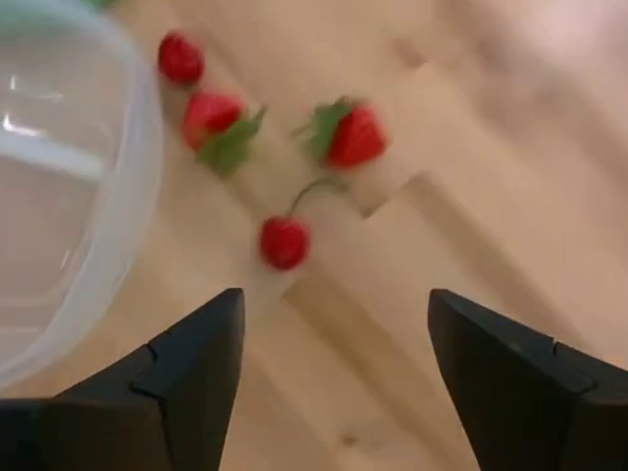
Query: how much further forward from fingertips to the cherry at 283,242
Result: 8 cm more.
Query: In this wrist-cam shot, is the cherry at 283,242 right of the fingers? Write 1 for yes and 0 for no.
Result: 0
